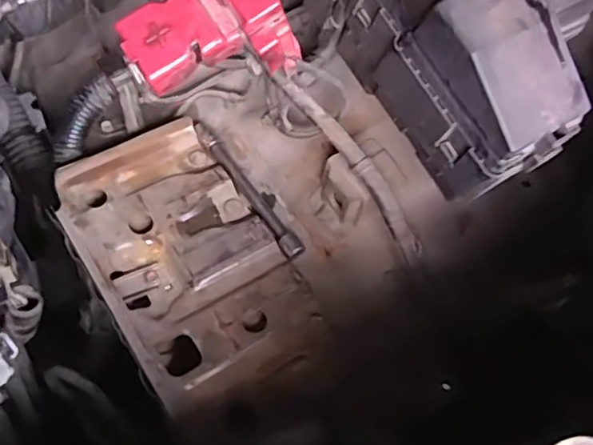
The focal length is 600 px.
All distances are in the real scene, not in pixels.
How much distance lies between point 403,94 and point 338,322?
20.2 centimetres

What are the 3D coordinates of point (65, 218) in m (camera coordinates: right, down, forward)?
(-0.197, -0.003, 0.512)

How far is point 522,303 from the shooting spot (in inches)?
18.29

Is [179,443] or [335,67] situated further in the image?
[335,67]

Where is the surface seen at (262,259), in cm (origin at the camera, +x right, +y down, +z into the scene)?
(-3.0, 3.2, 52.1)

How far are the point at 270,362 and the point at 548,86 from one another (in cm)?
28.1

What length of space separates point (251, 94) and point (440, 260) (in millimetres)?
244

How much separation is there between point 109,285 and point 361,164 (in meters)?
0.224

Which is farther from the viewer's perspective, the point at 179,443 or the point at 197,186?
the point at 197,186

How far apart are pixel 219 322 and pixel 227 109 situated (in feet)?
0.730

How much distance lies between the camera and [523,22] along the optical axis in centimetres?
36.5

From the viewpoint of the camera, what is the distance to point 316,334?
0.495m

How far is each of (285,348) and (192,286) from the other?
0.094m

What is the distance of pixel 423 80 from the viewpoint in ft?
1.268

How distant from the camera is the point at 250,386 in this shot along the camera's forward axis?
0.459m

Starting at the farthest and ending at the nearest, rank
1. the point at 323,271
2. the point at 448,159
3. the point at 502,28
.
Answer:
the point at 323,271, the point at 448,159, the point at 502,28

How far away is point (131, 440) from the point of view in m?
0.460

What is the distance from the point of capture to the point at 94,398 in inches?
19.20

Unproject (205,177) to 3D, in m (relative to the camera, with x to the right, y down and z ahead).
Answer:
(-0.084, -0.042, 0.554)

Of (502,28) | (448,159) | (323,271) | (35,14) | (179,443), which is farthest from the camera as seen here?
(35,14)

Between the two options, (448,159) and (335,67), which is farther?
(335,67)

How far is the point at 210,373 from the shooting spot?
46.3cm

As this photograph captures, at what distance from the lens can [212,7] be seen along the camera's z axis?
37.6 cm
